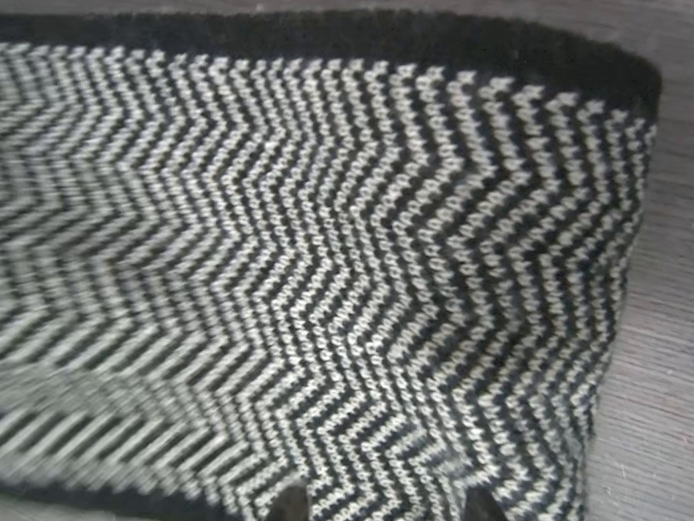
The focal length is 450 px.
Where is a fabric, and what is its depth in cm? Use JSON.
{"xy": [180, 262], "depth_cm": 17.7}
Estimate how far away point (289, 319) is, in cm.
16.9
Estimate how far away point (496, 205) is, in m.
0.142
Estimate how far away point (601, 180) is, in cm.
14.0
